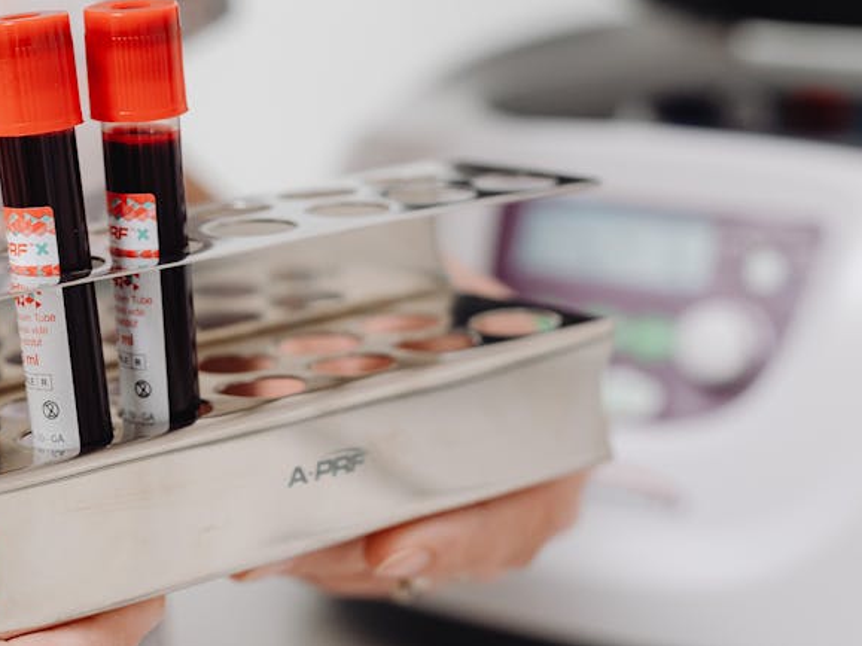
The orange cap at 134,60 width? ~16 millimeters.
How long would the tube label at 42,329 be if I held it up to a ruler? ~43 millimeters.
Work out how far the red tube cap at 27,73 is from the camera's viewpoint. ~410 millimeters.
